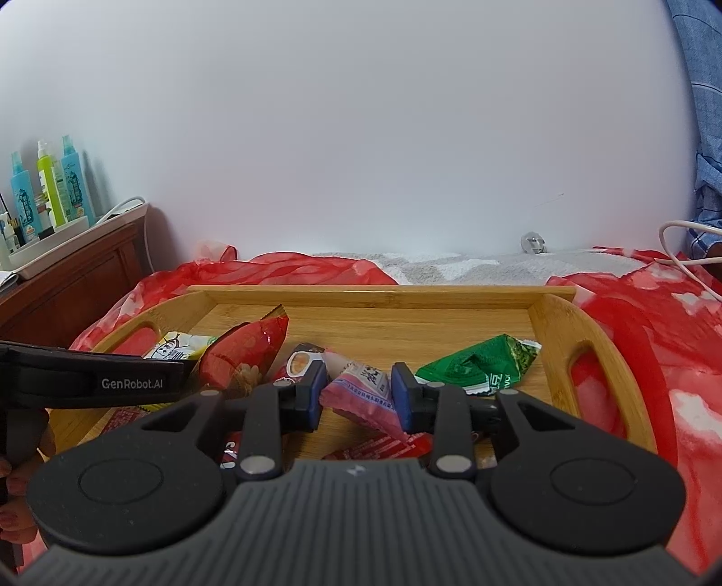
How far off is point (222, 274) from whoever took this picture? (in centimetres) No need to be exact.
It's roughly 42 cm from the lens.
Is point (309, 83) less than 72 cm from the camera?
yes
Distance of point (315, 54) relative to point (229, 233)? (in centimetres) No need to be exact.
Looks like 32 cm.
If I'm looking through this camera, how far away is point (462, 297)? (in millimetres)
The camera is 255 mm from point (462, 297).
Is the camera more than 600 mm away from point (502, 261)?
no
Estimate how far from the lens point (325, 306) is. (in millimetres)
It's about 289 mm away.
